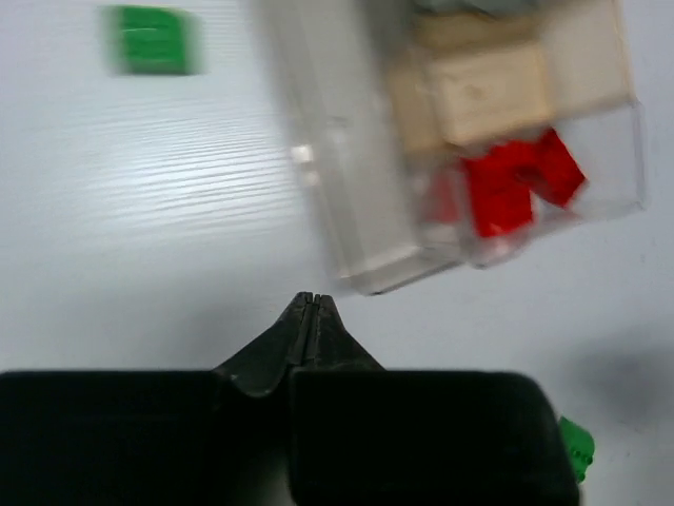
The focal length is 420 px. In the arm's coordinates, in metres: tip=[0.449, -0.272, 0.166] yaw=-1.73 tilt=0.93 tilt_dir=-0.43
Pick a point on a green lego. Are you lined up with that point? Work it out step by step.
Green lego: pixel (151, 36)
Spot straight below the gripper: (254, 280)
Gap right in the image ≈ -0.065 m
Gap up in the image ≈ 0.150 m
Image right, in the arm's axes = (cos(yaw), sin(yaw)) = (cos(-1.73), sin(-1.73)) = (-0.159, -0.987)
Image up, in the arm's axes = (-sin(yaw), cos(yaw)) = (0.987, -0.159)
Move = gap right · image right + gap up · image up = -0.065 · (-0.159, -0.987) + 0.150 · (0.987, -0.159) = (0.158, 0.040) m
New position = tip + move = (0.449, -0.272) + (0.158, 0.040) = (0.607, -0.232) m
Distance to move = √(0.158² + 0.040²) = 0.163 m
Lined up (within 0.02 m)? 0.163 ≥ 0.02, so no
